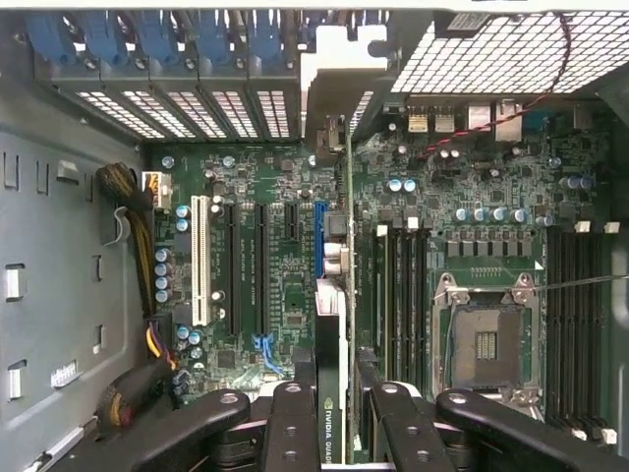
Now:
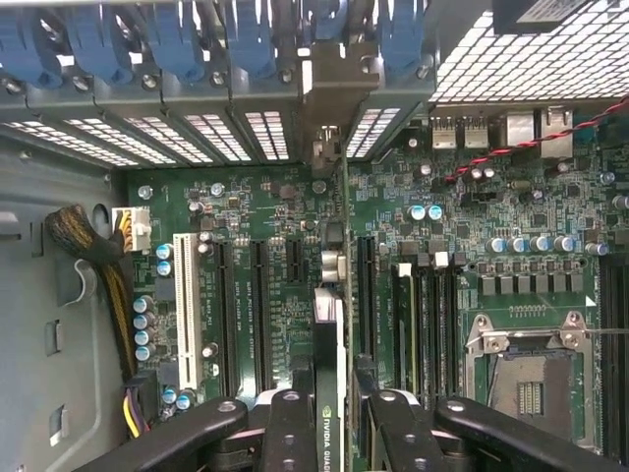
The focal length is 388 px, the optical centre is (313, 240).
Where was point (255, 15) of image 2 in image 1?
[268, 18]
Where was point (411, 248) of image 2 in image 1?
[389, 215]
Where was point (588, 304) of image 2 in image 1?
[536, 268]
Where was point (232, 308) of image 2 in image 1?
[237, 261]
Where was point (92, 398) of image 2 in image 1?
[122, 326]
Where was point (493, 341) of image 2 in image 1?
[456, 296]
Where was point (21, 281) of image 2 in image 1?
[78, 218]
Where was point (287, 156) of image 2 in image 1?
[288, 135]
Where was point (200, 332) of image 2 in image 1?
[210, 281]
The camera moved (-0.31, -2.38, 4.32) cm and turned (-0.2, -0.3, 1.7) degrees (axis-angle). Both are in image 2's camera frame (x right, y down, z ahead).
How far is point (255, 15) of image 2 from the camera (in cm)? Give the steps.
Match in image 1: (268, 18)
Lens distortion: small
Without the rotation = (268, 18) rotated by (0.2, 0.3, -1.7) degrees = (263, 18)
Shift in x = 263 - 255 = 8 px, too small to triangulate
Depth by eye ~ 9.9 cm
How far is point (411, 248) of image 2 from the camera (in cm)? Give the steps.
Match in image 1: (389, 215)
Lens distortion: small
Without the rotation = (389, 215) rotated by (0.2, 0.3, -1.7) degrees = (390, 211)
Shift in y = 211 - 248 = -37 px
Pixels from centre = 211 - 240 = -29 px
Depth = (focal length * move down - pixels from centre * move ahead) / shift = (388 * (-2.38) - (-29) * 4.32) / (-37) = (-923.44 - (-125.28)) / (-37) = -798.16 / (-37) = 21.6 cm
